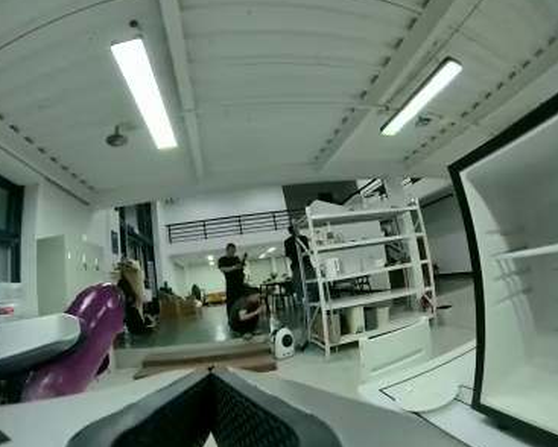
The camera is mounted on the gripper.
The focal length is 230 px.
Tell me the distance from the camera to the point at (231,57). [metres] 1.69
Tell me the distance from the camera to the point at (63,180). [metres] 2.14
Tell me the distance from the camera to the point at (210,218). [metres] 4.31
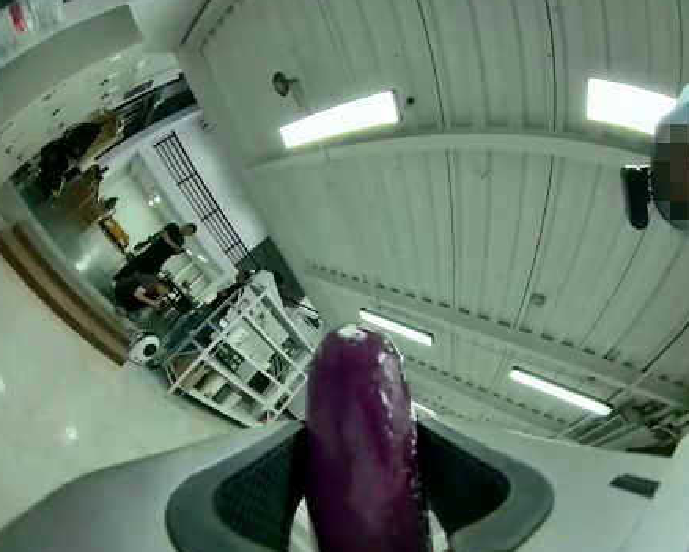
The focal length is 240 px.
Tell me the distance from the camera to the glossy purple eggplant located at (367,504). [metres] 0.07
Tell me the distance from the camera to the point at (471,316). [metres] 2.48
Tell me the distance from the camera to the point at (198,364). [metres] 2.58
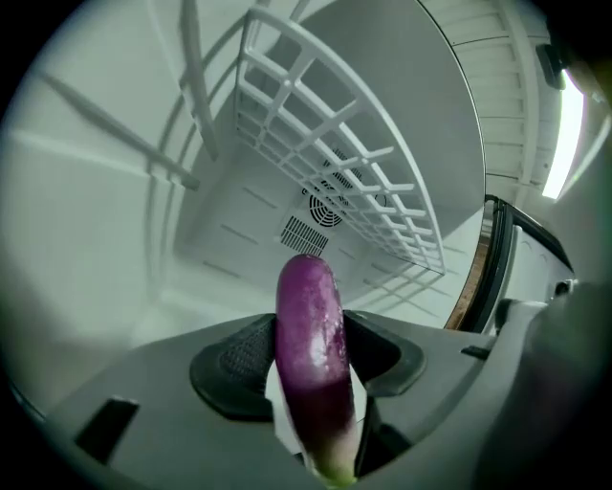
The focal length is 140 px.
Tell me the distance from the camera to the open white fridge located at (220,230). [metres] 0.18
Tell me the distance from the camera to the fan vent located at (320,207). [metres] 0.24
Tell me the distance from the camera to the point at (383,201). [metres] 0.31
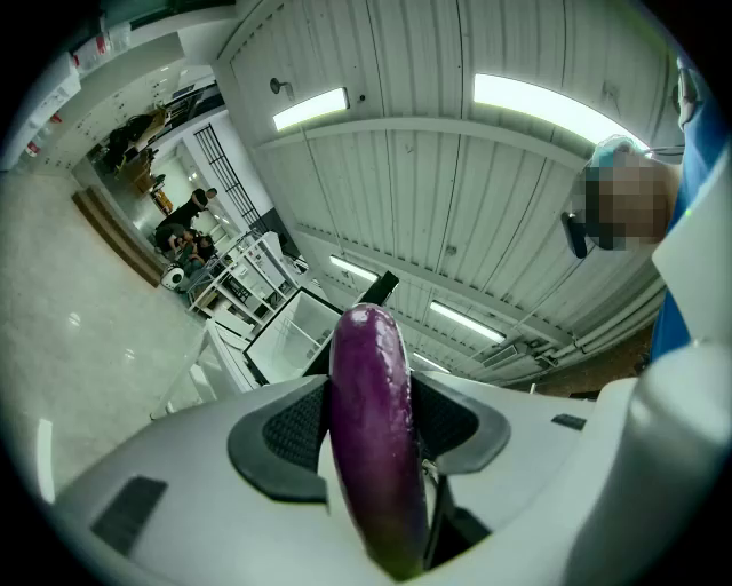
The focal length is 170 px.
Tell me the distance from the camera to the glossy purple eggplant located at (372,448). [metres] 0.06
Tell me the distance from the camera to the point at (386,199). [metres] 2.06
Tell me the distance from the camera to the point at (461,140). [metres] 1.08
